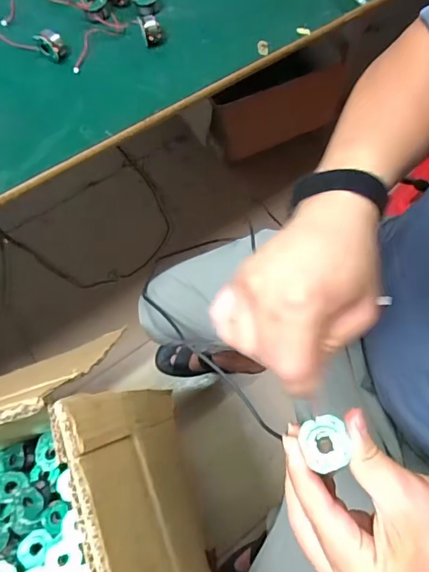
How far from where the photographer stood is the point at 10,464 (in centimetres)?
55.6

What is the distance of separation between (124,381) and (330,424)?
0.94 meters

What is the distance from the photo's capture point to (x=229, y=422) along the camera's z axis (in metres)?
1.18

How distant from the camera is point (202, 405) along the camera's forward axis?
3.818 feet

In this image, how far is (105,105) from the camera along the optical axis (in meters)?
0.49

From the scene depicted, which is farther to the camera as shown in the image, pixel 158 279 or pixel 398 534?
pixel 158 279

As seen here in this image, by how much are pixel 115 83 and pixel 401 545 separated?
508 mm

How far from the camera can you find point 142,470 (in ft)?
1.35

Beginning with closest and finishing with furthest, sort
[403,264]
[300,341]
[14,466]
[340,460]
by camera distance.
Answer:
[300,341] → [340,460] → [403,264] → [14,466]

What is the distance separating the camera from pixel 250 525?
1078mm

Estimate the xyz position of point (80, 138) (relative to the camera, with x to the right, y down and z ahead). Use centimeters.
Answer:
(-14.2, -16.5, 47.2)

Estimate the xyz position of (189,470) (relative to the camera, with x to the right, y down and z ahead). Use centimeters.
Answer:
(-4.6, 43.1, 109.8)

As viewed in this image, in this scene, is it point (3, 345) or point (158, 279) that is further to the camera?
point (3, 345)

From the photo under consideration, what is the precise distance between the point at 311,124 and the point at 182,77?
89.4cm

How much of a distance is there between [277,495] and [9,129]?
102.3 centimetres

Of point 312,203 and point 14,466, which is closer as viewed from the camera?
point 312,203

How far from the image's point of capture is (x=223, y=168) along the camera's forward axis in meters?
1.37

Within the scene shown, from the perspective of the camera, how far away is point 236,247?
25.13 inches

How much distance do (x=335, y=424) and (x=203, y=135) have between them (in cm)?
107.8

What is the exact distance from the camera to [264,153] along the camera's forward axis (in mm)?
1343

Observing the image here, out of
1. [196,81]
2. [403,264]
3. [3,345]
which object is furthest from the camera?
[3,345]

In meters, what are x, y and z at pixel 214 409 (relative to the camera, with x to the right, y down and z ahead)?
(0.013, 0.314, 1.168)

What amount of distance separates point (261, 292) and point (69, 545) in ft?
1.29
